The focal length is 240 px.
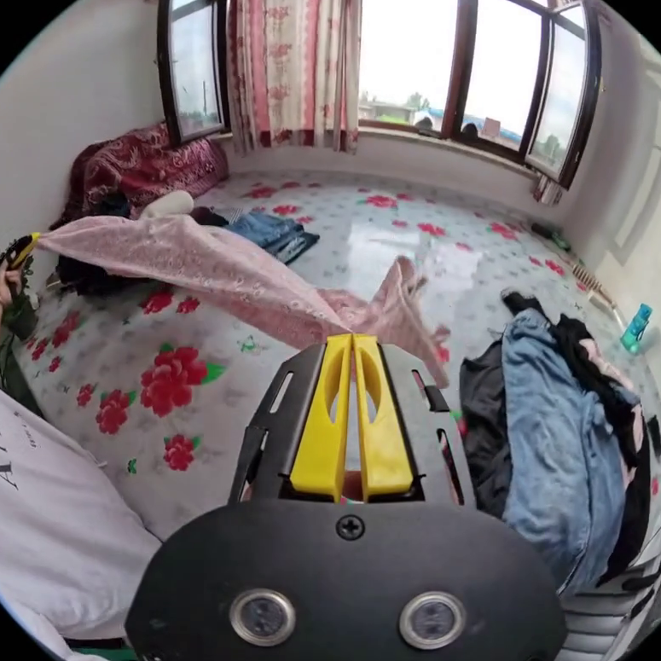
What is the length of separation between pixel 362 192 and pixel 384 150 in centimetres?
36.9

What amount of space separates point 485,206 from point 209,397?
1.930 meters

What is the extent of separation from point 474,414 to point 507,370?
0.168 m

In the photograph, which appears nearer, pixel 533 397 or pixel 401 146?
pixel 533 397

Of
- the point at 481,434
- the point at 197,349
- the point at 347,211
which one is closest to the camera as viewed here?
the point at 481,434

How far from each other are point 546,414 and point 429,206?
4.177 ft

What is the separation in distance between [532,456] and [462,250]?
2.894 ft

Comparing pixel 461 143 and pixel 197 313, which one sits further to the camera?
pixel 461 143

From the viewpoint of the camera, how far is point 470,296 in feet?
2.421

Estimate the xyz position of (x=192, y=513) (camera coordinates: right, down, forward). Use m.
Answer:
(-0.269, 0.344, 0.331)

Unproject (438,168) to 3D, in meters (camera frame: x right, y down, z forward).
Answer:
(0.708, -1.087, 1.294)

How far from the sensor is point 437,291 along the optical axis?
74.7cm

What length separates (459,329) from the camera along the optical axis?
64.1 centimetres

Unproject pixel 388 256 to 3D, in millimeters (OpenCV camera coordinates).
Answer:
(219, -283, 872)

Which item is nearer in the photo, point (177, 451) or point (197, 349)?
point (177, 451)

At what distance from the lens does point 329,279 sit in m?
0.770

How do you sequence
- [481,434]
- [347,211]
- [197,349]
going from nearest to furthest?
[481,434] < [197,349] < [347,211]

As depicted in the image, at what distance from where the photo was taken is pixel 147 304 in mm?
715

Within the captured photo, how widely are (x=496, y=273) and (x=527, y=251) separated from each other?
19.13 inches

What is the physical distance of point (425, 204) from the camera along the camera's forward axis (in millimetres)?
1273

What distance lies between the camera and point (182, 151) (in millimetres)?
1226

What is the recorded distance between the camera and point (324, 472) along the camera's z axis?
5.9 cm

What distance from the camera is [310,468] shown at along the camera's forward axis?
0.199ft
